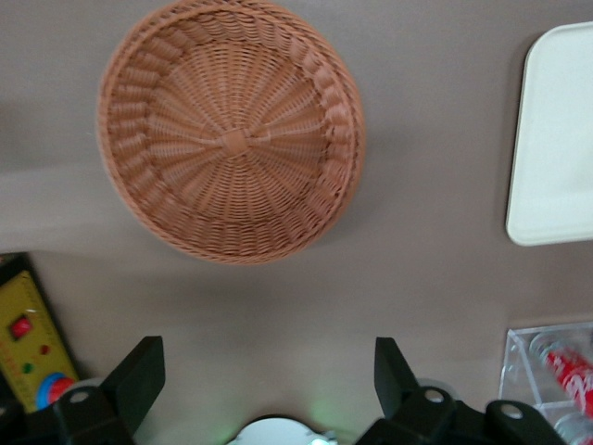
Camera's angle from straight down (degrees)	22
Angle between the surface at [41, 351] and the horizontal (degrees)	90
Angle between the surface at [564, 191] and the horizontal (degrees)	1
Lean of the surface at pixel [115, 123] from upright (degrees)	32
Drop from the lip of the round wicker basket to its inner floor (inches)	2
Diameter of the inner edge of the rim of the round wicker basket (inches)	11
